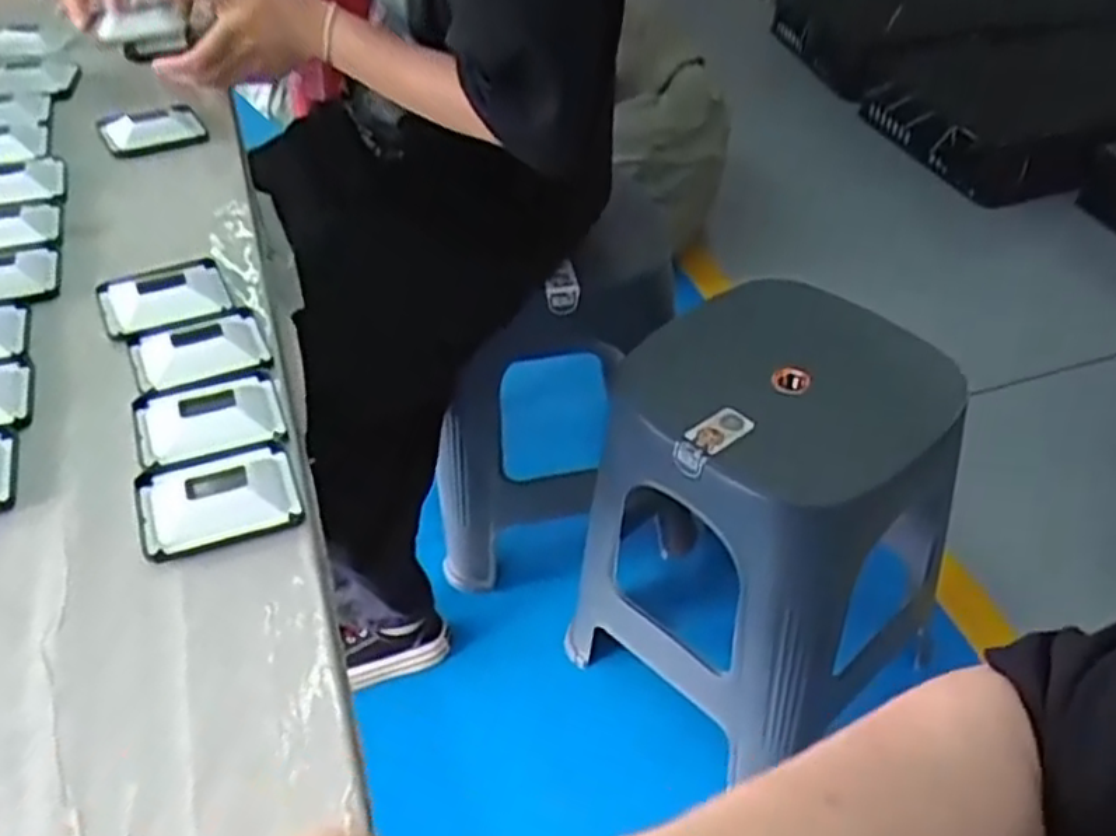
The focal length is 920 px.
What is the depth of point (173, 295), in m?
0.608
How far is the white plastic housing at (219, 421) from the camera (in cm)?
53.2
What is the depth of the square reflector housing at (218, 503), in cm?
49.0
